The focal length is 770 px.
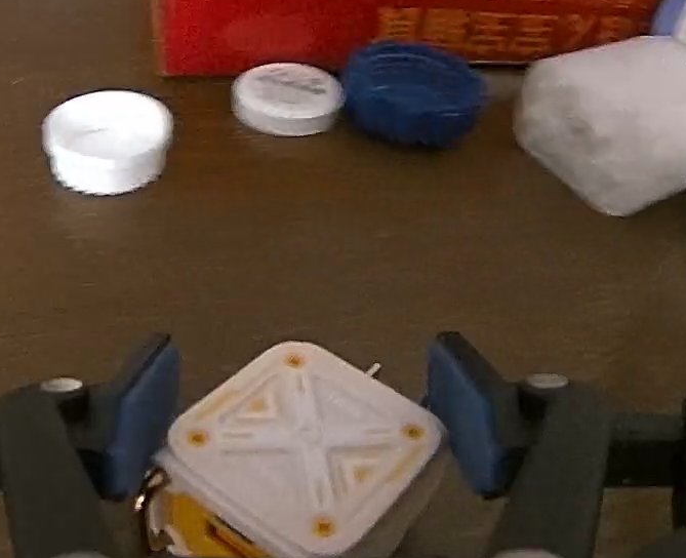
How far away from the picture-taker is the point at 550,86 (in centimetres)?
26.5

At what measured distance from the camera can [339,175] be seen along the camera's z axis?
26.1 centimetres

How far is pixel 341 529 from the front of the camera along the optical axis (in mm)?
113

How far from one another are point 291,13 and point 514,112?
10.1 cm

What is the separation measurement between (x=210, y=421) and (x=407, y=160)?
0.17 metres

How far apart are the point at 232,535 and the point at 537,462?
5.2 centimetres

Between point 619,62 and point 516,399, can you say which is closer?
point 516,399

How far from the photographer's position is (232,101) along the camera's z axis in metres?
0.29

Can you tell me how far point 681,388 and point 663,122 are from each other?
10.1 centimetres

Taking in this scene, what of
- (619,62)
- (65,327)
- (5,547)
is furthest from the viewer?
(619,62)

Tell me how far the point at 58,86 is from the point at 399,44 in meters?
0.14

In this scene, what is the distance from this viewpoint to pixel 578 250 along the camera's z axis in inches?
9.80

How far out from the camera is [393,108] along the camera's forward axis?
0.27m

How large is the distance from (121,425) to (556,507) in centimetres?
5.8

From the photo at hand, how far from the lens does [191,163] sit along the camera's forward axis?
10.04 inches

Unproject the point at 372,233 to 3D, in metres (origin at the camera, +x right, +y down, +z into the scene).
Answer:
(0.009, -0.014, 0.241)

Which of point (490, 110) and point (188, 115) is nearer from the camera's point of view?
point (188, 115)

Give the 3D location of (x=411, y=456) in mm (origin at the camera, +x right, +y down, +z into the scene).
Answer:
(11, 29, 124)

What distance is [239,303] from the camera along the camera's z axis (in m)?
0.21

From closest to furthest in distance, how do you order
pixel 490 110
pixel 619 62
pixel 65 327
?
pixel 65 327 < pixel 619 62 < pixel 490 110

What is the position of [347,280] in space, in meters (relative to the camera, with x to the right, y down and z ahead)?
(0.001, 0.000, 0.224)

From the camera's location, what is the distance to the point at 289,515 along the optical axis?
0.11 metres

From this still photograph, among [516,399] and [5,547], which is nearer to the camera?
[516,399]
